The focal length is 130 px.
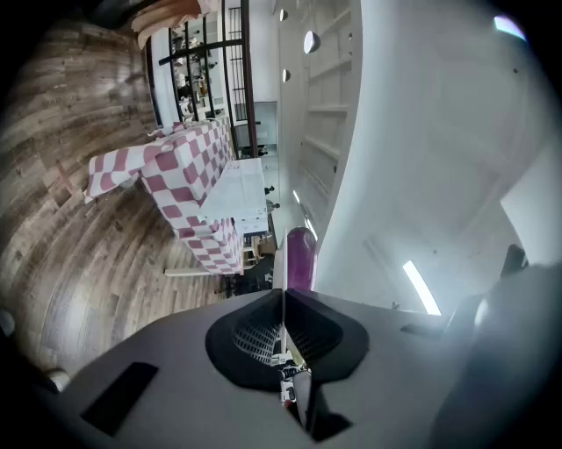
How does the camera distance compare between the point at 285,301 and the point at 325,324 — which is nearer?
the point at 325,324

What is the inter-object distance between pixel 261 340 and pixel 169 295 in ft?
5.113

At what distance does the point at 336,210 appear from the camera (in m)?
2.273

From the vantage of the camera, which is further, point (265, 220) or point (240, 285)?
point (240, 285)

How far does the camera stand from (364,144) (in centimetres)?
146.8

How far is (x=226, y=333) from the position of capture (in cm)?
6.1

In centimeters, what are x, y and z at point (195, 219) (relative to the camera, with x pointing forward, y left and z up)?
(55.8, 40.2, 1.8)

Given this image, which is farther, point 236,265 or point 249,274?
point 249,274

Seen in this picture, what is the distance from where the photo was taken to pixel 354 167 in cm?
170.8

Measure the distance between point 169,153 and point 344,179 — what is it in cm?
205.7

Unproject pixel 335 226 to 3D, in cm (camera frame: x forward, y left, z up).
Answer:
(260.4, -111.3, -6.4)

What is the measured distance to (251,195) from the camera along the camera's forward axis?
1.730 ft

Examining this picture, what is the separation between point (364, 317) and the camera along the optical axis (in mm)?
59

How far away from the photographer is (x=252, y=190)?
561mm

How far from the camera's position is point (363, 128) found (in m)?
1.316

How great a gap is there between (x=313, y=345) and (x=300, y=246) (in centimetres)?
9.8

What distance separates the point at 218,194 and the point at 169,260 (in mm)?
1181

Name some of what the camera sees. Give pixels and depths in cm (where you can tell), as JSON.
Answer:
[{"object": "eggplant", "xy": [299, 255], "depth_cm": 14.7}, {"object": "plate", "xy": [283, 263]}]
